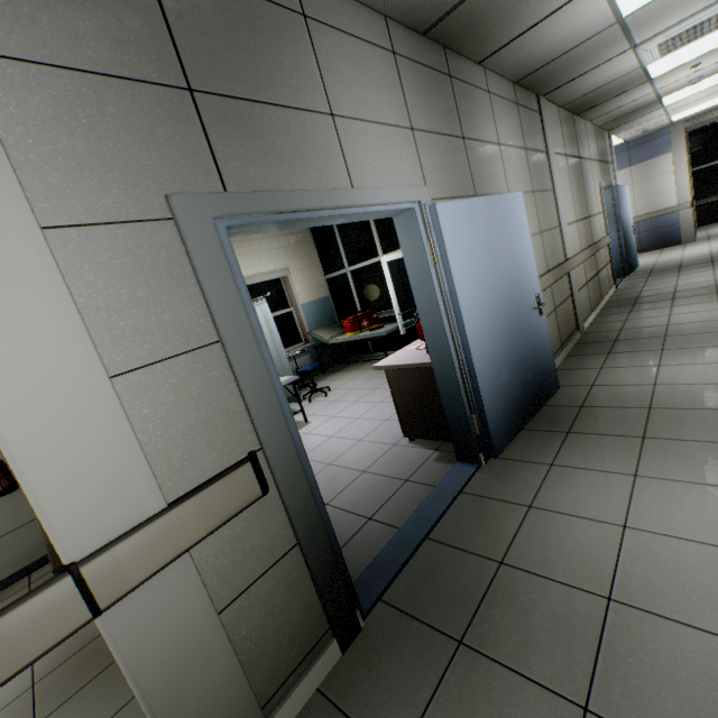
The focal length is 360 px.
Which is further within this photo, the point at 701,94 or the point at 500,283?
the point at 701,94

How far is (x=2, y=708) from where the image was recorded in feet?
7.64

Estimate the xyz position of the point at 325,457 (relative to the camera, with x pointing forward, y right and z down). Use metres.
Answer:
(3.92, -0.36, 1.07)

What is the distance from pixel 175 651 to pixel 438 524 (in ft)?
5.46

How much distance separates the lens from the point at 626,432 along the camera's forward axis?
278 cm

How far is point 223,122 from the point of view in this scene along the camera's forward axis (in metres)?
1.53

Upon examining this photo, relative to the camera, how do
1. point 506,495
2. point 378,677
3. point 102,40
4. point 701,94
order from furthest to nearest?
1. point 701,94
2. point 506,495
3. point 378,677
4. point 102,40

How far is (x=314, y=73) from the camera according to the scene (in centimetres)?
192

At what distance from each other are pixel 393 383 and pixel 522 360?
1203 mm

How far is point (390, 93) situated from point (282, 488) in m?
2.54

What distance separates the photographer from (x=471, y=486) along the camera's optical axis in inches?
107

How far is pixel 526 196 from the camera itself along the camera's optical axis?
13.6 ft

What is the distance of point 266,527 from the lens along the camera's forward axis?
1542 millimetres

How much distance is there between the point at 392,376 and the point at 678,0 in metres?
4.40

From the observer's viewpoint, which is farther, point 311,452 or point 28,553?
point 28,553

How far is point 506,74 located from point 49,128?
170 inches

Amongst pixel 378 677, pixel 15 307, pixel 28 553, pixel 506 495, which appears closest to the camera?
pixel 15 307

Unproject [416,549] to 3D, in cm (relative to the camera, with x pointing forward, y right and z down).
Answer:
(226, 36, 119)

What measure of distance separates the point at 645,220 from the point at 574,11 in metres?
10.6

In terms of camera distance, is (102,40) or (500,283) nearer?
(102,40)

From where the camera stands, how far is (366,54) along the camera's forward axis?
2.24 meters

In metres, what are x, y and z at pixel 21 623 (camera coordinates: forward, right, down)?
(0.96, -0.90, 0.71)

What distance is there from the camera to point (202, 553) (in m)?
1.35
